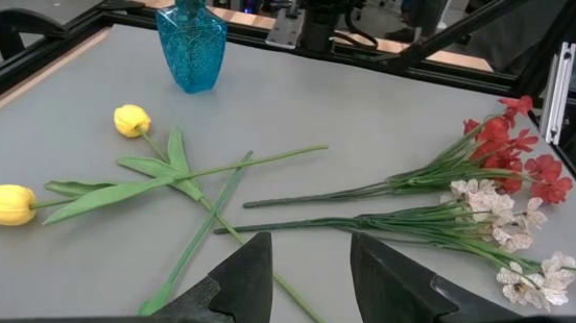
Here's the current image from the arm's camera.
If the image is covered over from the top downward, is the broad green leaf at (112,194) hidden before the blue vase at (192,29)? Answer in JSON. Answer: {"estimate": "no"}
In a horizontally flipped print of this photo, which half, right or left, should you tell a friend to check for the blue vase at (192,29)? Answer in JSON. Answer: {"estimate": "right"}
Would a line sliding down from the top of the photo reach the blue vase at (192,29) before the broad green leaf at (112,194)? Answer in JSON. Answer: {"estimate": "yes"}
